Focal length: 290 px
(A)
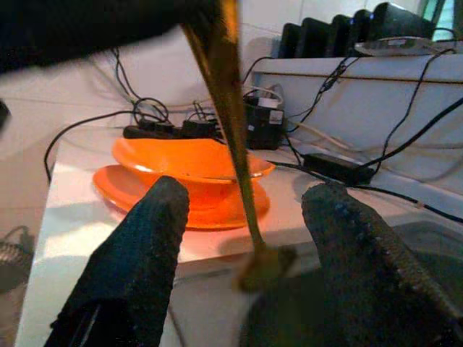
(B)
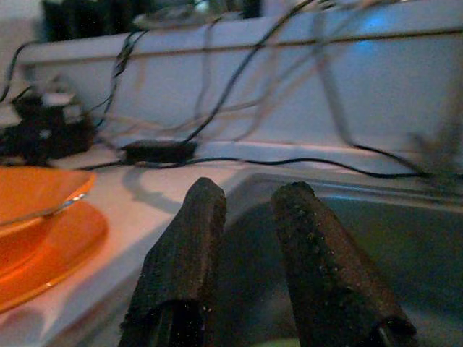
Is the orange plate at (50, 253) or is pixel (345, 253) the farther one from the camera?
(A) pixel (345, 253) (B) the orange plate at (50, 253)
B
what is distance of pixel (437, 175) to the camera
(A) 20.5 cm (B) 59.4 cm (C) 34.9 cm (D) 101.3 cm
C
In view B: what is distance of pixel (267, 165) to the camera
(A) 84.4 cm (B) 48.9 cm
B
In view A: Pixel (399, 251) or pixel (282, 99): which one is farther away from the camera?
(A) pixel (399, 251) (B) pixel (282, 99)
B
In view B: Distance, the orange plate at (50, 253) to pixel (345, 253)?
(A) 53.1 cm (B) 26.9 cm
B
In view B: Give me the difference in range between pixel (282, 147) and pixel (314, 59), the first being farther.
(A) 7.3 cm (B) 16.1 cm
A
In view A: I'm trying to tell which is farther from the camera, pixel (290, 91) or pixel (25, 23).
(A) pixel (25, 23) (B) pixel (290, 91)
B
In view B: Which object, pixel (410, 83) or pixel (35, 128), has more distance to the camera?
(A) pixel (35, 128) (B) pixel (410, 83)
A
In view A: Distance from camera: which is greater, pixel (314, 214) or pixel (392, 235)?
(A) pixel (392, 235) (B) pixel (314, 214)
B
